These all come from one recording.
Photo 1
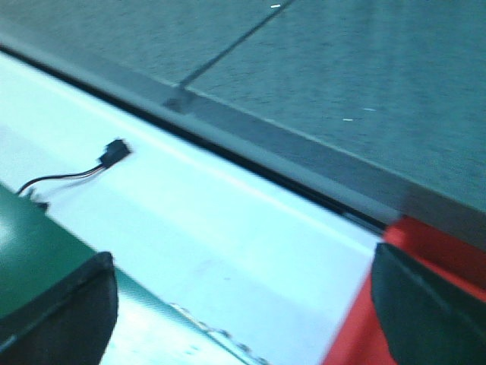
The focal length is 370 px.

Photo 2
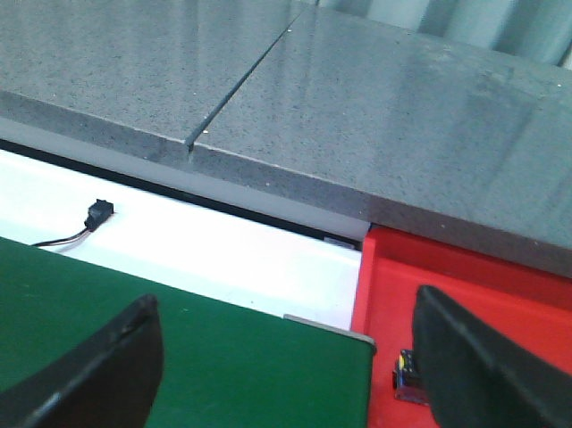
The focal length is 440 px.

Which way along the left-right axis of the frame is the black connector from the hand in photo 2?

Left.

